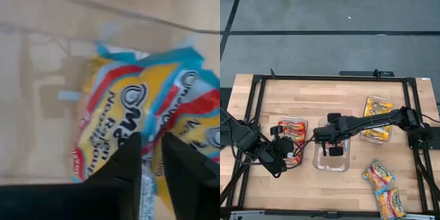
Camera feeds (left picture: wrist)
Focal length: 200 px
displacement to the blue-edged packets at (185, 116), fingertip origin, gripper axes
0.026 m right, 0.001 m up, 0.037 m forward.

